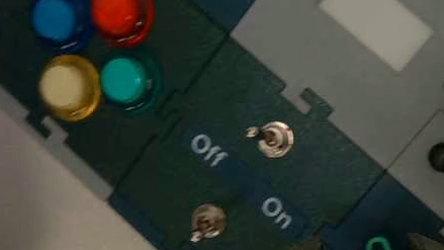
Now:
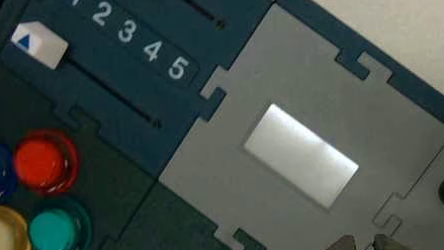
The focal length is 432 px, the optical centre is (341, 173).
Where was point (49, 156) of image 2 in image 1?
[124, 5]
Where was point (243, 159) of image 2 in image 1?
[317, 18]
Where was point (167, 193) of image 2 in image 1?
[238, 49]
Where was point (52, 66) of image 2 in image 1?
out of view
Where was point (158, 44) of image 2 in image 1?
out of view
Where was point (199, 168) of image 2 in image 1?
[273, 25]
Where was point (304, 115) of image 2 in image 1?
out of view
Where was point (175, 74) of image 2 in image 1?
out of view
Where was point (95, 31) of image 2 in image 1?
out of view
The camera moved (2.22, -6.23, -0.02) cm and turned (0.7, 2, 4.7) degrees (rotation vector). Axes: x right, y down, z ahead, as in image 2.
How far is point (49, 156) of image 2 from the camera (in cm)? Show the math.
Match in image 1: (124, 5)
Lens distortion: too large to triangulate
Estimated depth ≈ 20.0 cm
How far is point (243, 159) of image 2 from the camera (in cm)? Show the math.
Match in image 1: (317, 18)
Lens distortion: small
Without the rotation = (317, 18) rotated by (-0.7, -2, -4.7) degrees = (290, 27)
Parallax in y = 27 - 159 = -132 px
Pixels from centre = 27 - 173 = -146 px
Depth = (focal length × move down - pixels from centre × move ahead) / parallax = (432 × (-6.23) - (-146) × (-0.02)) / (-132) = (-2691.36 - 2.92) / (-132) = -2694.28 / (-132) = 20.4 cm
